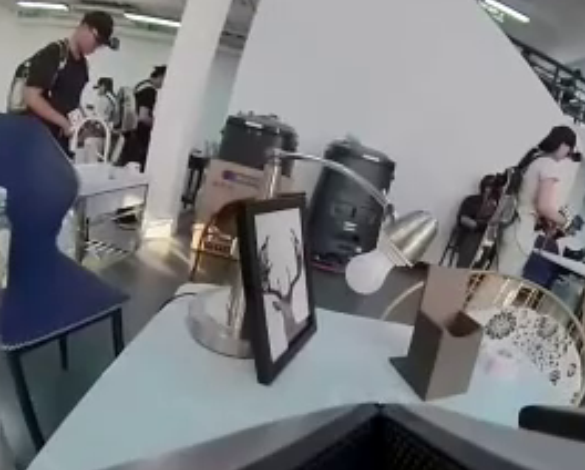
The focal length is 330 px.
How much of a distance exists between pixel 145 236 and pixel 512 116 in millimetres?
3517

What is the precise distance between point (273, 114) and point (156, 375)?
2.917 metres

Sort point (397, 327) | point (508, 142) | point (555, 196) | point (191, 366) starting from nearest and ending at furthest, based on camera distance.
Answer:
point (191, 366), point (397, 327), point (555, 196), point (508, 142)

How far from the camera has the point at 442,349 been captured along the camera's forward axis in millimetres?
353

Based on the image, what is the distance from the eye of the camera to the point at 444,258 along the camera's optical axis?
303.8 centimetres

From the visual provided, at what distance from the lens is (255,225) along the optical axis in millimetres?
352

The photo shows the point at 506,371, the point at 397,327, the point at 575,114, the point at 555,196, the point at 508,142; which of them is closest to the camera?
the point at 506,371

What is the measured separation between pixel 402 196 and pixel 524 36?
4241 millimetres

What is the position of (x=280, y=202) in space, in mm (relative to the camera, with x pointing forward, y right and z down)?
(402, -15, -38)

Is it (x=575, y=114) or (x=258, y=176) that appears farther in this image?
(x=575, y=114)

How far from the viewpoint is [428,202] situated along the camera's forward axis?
9.929 ft

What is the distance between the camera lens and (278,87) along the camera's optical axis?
2.933 m

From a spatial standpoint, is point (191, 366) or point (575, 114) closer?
point (191, 366)

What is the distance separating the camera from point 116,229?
2.401 metres

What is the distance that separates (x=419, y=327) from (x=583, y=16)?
6606 mm

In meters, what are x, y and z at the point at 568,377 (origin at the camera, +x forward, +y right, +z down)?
(0.553, 0.603, 0.332)

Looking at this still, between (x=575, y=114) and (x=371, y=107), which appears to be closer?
(x=371, y=107)

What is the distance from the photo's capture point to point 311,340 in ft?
1.523

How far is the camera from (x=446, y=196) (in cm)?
300.1

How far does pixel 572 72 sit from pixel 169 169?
5.473m

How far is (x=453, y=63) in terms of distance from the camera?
2.734 metres

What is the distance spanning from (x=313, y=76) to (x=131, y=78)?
2.913 meters

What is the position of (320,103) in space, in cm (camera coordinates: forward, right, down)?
(291.7, 21.9, -119.1)
